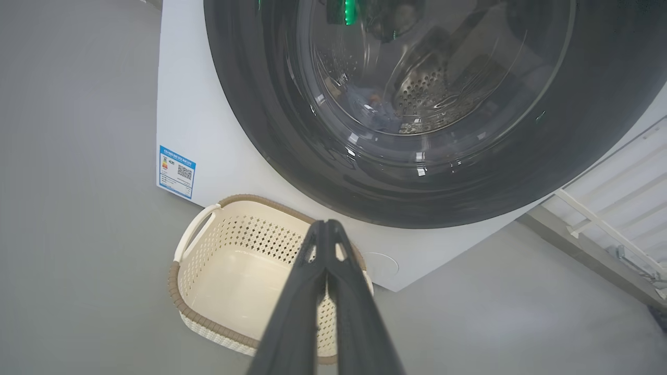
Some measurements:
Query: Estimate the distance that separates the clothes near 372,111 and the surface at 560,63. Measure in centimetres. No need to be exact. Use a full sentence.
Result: The real-world distance between the clothes near 372,111 and the surface at 560,63 is approximately 21 cm.
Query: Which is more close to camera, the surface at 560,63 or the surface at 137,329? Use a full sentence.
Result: For the surface at 560,63 versus the surface at 137,329, closer to the camera is the surface at 560,63.
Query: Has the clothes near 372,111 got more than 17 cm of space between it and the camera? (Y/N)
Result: Y
